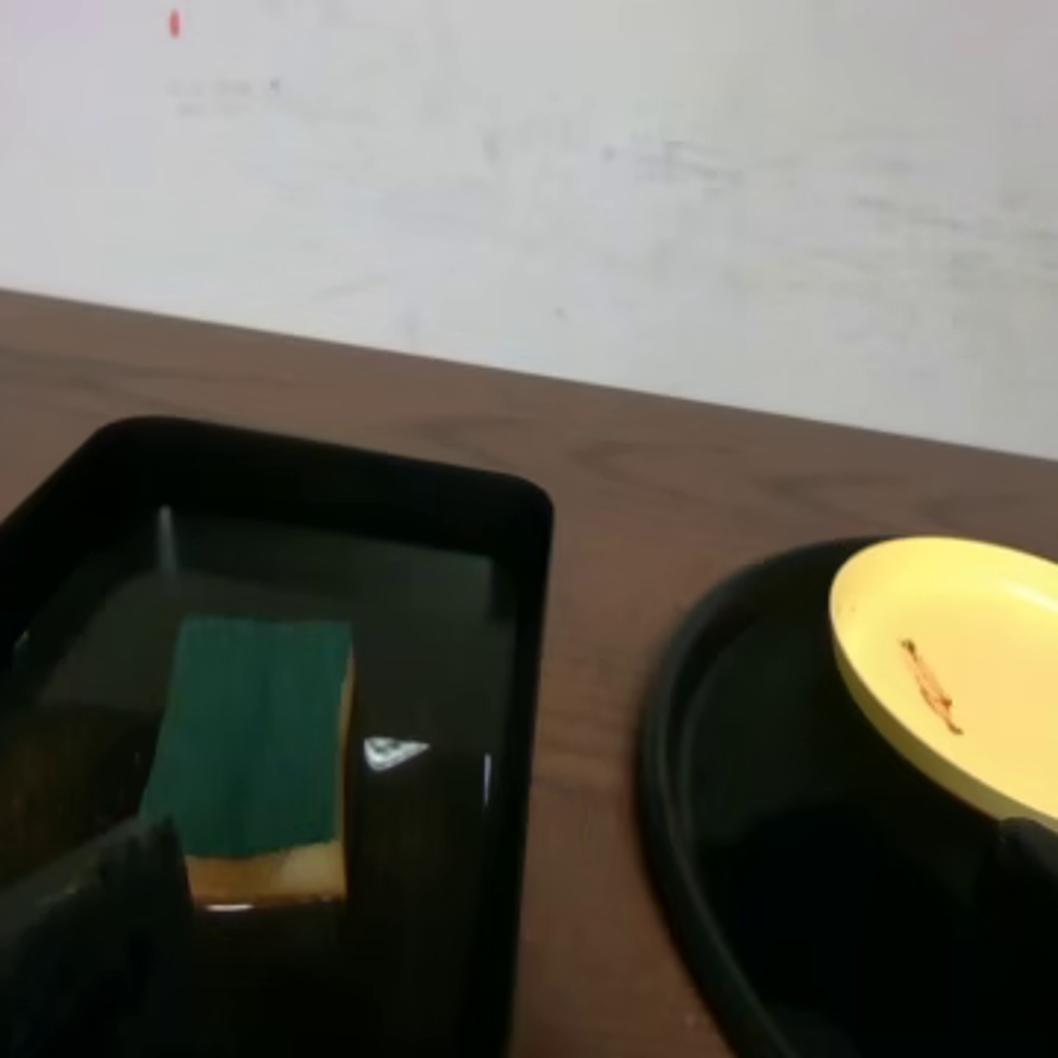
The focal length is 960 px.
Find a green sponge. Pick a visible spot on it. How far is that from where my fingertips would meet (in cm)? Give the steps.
Where the fingertips would meet: pixel (574, 868), depth: about 9.5 cm
Green sponge: pixel (254, 733), depth: about 27.8 cm
Ahead = object depth - fingertip depth = 27.8 - 9.5 = 18.3 cm
Right of the fingertips: about -9.5 cm
Down from the fingertips: about 2.5 cm
Distance = sqrt(ahead^2 + right^2 + down^2) = sqrt(18.3^2 + (-9.5)^2 + 2.5^2) = 20.8 cm
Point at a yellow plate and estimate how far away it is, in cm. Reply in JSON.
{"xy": [1035, 689], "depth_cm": 40.8}
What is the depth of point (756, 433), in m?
0.60
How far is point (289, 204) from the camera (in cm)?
56.3
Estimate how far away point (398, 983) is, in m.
0.25
